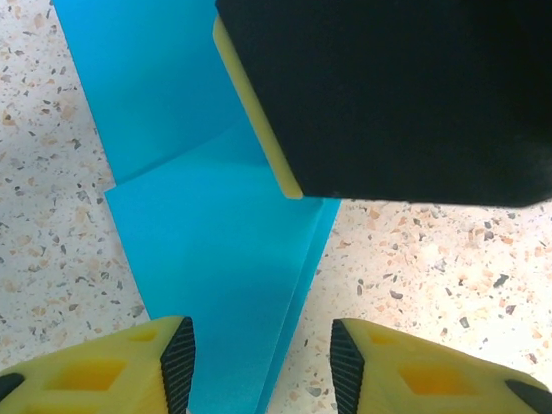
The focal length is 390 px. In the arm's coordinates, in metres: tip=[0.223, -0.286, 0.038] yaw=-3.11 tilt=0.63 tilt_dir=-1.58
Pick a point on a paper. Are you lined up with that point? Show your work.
Paper: at (218, 243)
Going straight down, the gripper lands at: (259, 315)
Error right in the image ≈ -0.013 m
Error up in the image ≈ 0.022 m
Image right, in the arm's axes = (cos(yaw), sin(yaw)) = (cos(-3.11), sin(-3.11)) = (-1.000, -0.032)
Image up, in the arm's axes = (-sin(yaw), cos(yaw)) = (0.032, -1.000)
Move = error right × image right + error up × image up = -0.013 × (-1.000, -0.032) + 0.022 × (0.032, -1.000) = (0.014, -0.022) m
Target = tip + move = (0.223, -0.286) + (0.014, -0.022) = (0.237, -0.308) m
Length of the move = √(0.014² + (-0.022)²) = 0.026 m
Lined up (within 0.02 m)? 0.026 ≥ 0.02, so no
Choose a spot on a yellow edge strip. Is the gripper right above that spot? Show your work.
Yellow edge strip: at (256, 113)
Going straight down, the gripper lands at: (259, 315)
Error right in the image ≈ -0.002 m
Error up in the image ≈ 0.042 m
Image right, in the arm's axes = (cos(yaw), sin(yaw)) = (cos(-3.11), sin(-3.11)) = (-1.000, -0.032)
Image up, in the arm's axes = (-sin(yaw), cos(yaw)) = (0.032, -1.000)
Move = error right × image right + error up × image up = -0.002 × (-1.000, -0.032) + 0.042 × (0.032, -1.000) = (0.003, -0.042) m
Target = tip + move = (0.223, -0.286) + (0.003, -0.042) = (0.226, -0.328) m
Length of the move = √(0.003² + (-0.042)²) = 0.042 m
Lined up (within 0.02 m)? 0.042 ≥ 0.02, so no
